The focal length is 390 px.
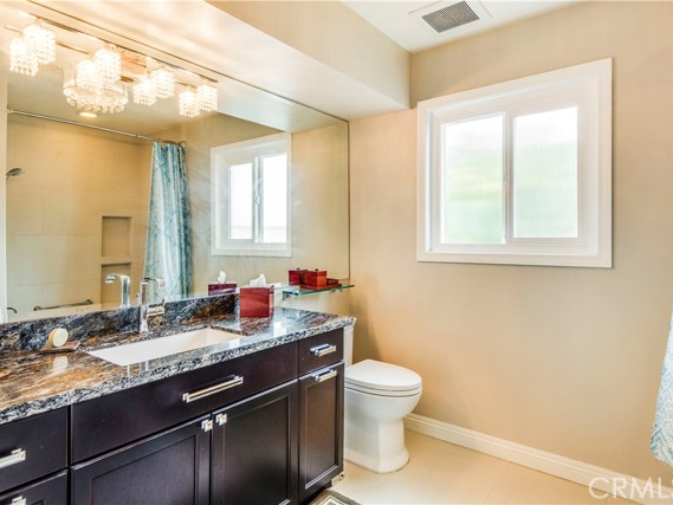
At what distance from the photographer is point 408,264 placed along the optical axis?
2.65 metres

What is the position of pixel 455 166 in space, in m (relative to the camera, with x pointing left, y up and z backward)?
(-0.77, 0.56, -2.54)

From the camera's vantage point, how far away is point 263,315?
203 cm

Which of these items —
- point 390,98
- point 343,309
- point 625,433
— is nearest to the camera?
point 625,433

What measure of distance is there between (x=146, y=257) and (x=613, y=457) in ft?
8.23

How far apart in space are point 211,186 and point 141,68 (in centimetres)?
64

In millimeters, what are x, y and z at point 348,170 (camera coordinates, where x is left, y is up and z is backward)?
(-87, 601, -2904)

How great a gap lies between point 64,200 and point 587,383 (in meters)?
2.61

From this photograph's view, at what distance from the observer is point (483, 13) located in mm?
2127

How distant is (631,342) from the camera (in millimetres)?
1937

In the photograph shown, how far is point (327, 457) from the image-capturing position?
189cm

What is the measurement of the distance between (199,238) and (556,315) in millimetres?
1969

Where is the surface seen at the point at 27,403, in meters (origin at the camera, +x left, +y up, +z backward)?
(0.74, -0.37, -0.96)

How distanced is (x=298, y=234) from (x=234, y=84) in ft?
3.26

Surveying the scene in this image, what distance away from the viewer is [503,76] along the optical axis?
228cm

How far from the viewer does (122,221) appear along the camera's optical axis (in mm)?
1755

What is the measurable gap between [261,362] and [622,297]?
5.82 ft

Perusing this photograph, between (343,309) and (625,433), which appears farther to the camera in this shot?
(343,309)

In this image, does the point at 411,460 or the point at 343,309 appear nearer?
the point at 411,460

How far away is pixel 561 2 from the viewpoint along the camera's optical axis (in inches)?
80.5

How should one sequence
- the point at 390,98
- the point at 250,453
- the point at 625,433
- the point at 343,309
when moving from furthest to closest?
the point at 343,309
the point at 390,98
the point at 625,433
the point at 250,453

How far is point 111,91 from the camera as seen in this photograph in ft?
5.59
